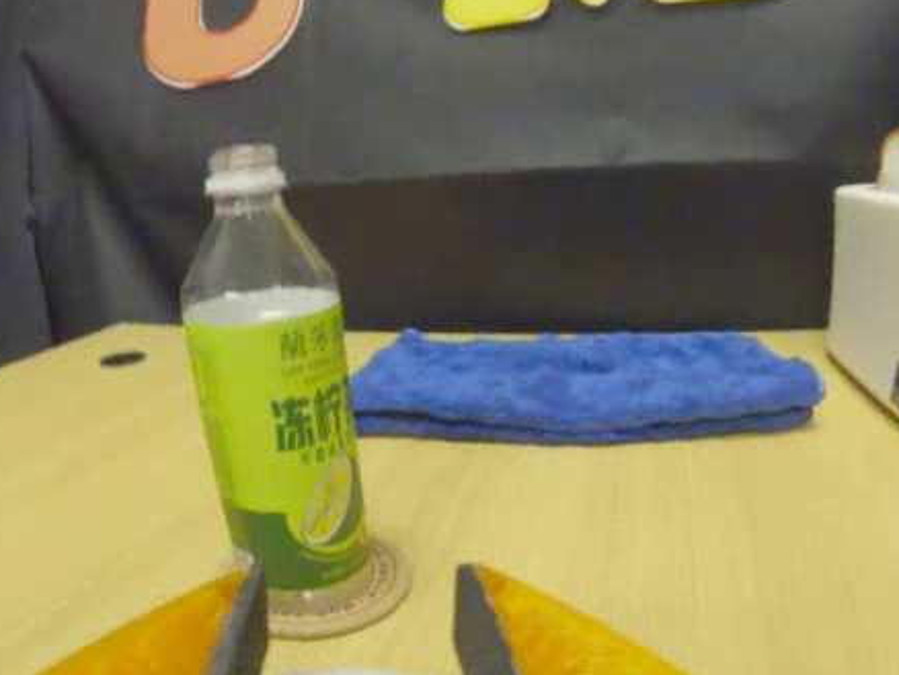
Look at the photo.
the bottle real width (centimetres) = 5.3
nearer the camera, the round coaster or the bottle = bottle
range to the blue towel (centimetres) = 44.1
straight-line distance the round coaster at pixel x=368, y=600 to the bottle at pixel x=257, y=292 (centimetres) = 15.4
